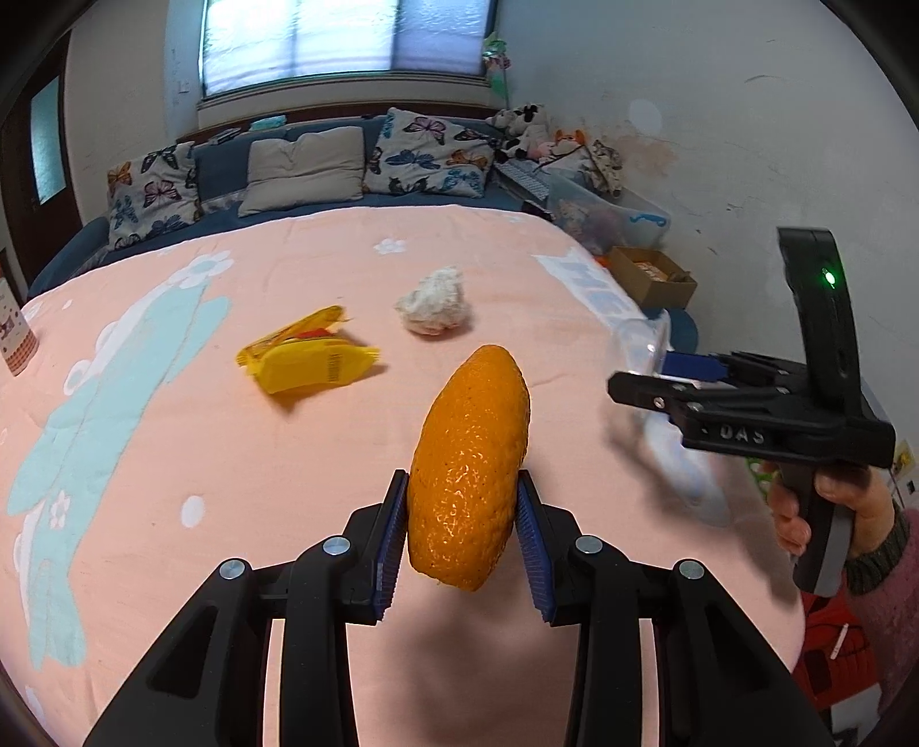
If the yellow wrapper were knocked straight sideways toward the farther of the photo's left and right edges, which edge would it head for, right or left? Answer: right
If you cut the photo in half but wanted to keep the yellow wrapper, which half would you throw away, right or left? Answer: right
